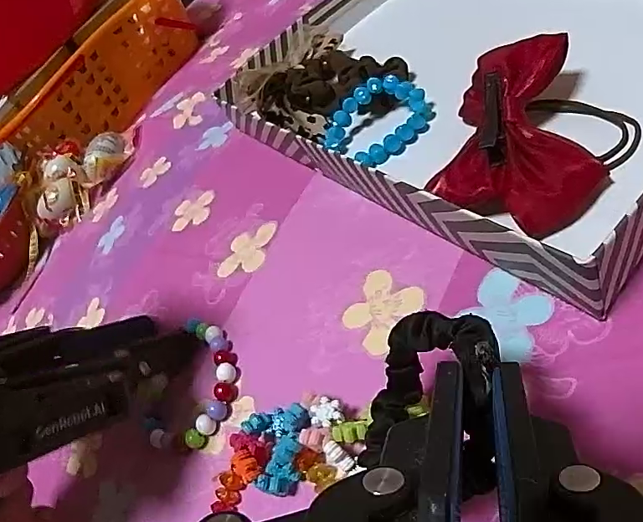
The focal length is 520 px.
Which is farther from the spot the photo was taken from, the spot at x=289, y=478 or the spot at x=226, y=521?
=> The spot at x=289, y=478
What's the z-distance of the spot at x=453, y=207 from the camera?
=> About 0.177 m
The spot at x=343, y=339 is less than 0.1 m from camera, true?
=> No
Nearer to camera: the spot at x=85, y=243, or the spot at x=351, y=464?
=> The spot at x=351, y=464
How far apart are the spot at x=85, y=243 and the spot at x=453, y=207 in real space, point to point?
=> About 0.389 m
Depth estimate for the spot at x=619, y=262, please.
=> About 0.146 m
